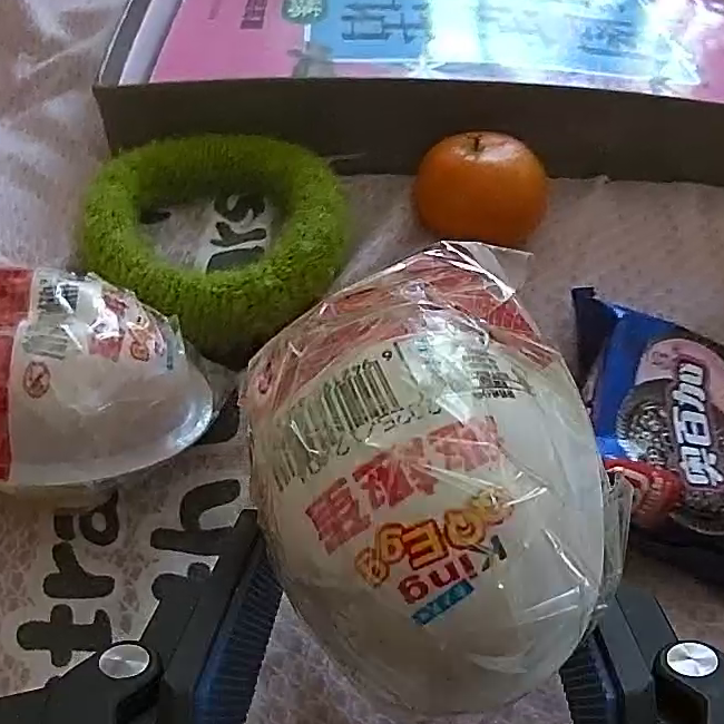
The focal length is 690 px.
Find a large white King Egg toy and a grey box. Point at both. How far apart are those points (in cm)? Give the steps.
Large white King Egg toy: at (428, 479), depth ≈ 8.0 cm
Grey box: at (428, 134), depth ≈ 20.6 cm
Difference in the image plane ≈ 8.2 cm
Depth difference = 20.6 − 8.0 = 12.6 cm
Straight-line distance = √(difference in the image plane² + depth difference²) = √(8.2² + 12.6²) = 15.0 cm
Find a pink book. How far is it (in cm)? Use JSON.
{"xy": [461, 11], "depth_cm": 27.8}
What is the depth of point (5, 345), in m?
0.117
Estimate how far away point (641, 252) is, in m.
0.205
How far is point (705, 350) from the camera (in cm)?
16.6
